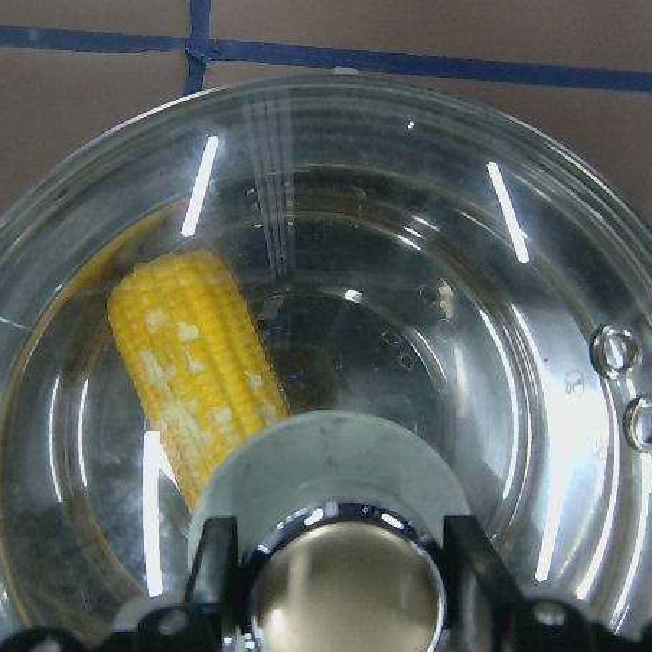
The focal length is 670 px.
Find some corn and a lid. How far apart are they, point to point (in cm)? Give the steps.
Corn: pixel (186, 336), depth ≈ 23.1 cm
Lid: pixel (436, 274), depth ≈ 26.8 cm
Offset across the image ≈ 9.7 cm
Depth offset = 26.8 - 23.1 = 3.7 cm
Straight-line distance = √(offset across the image² + depth offset²) = √(9.7² + 3.7²) = 10.4 cm
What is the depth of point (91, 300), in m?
0.22
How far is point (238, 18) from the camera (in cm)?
32.1
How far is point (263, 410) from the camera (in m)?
0.24
